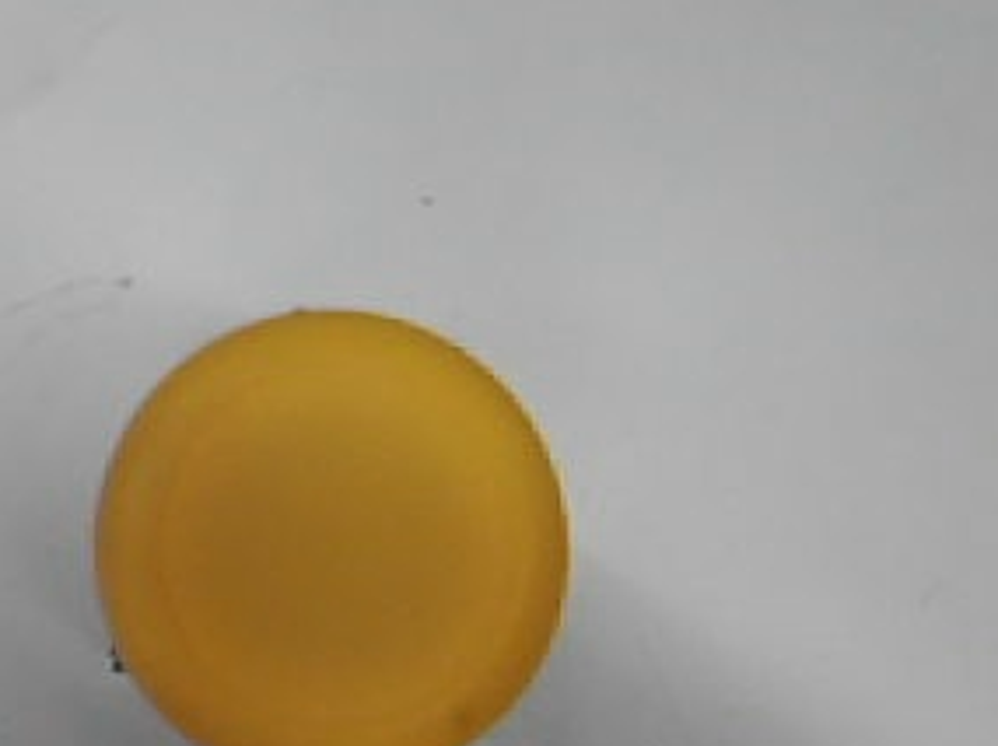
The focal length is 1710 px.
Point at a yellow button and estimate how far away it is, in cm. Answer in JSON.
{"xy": [334, 527], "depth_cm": 13.8}
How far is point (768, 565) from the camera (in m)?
0.220
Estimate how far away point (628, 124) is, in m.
0.222
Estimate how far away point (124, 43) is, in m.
0.214
